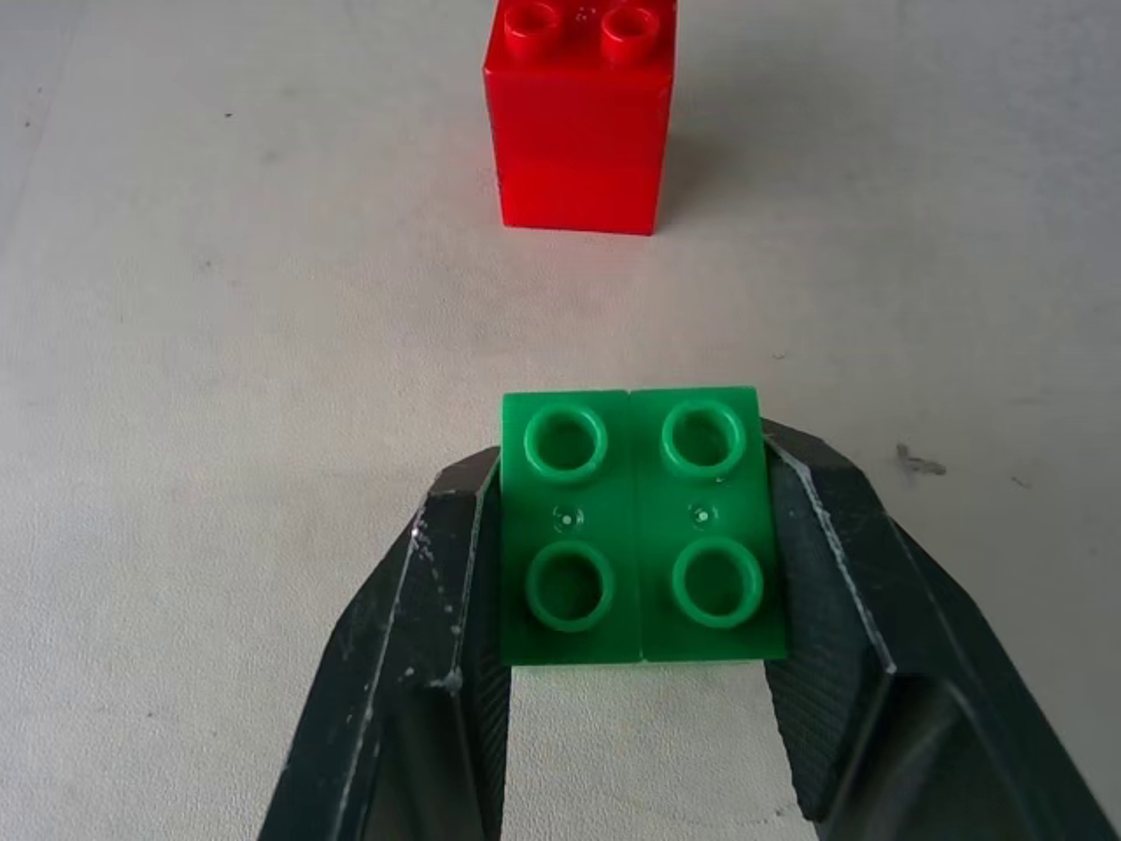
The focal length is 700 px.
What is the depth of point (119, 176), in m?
0.166
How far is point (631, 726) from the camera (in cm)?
11.6
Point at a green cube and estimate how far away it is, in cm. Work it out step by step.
Position in the image: (645, 524)
Edges: (502, 529), (774, 523)
Size in the image = √((774 - 502)² + (529 - 523)²) = 272 px
Actual size ≈ 3.2 cm
Depth = focal length × actual size / size in the image = 700 × 3.2 / 272 = 8.2 cm
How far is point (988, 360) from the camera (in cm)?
13.9
